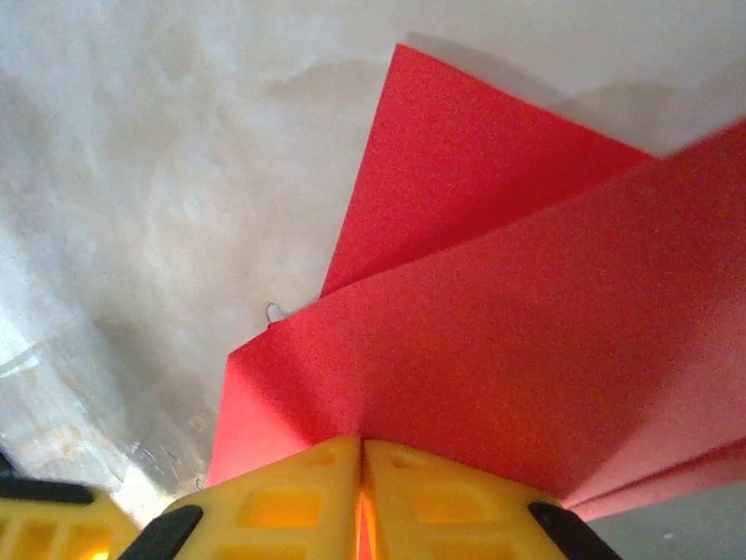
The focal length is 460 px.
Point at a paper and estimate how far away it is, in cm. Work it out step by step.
Location: (501, 292)
Opposite edges: (477, 467), (513, 97)
Size in the image = √((513 - 477)² + (467 - 97)²) = 372 px
Physical size ≈ 5.5 cm
Distance = focal length · physical size / size in the image = 460 · 5.5 / 372 = 6.8 cm
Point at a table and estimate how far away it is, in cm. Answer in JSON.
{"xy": [153, 153], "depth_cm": 10.2}
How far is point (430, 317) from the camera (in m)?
0.071
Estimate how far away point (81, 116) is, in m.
0.115
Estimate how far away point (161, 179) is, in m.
0.103
